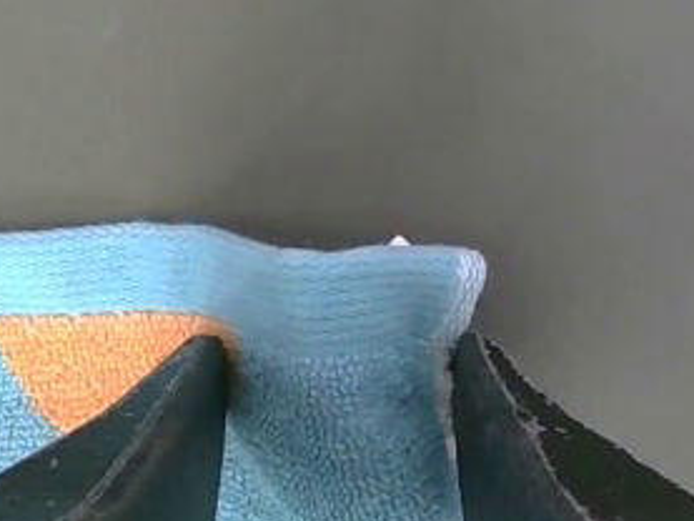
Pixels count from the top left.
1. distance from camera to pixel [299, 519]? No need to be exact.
Its depth is about 15 centimeters.
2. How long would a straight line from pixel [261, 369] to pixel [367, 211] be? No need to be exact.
I'd say 3 centimeters.
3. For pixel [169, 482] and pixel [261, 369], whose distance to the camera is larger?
pixel [261, 369]
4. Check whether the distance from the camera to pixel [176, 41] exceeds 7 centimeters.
yes
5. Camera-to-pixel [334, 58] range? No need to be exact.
Close to 14 centimeters.
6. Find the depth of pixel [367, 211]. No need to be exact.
About 15 centimeters.
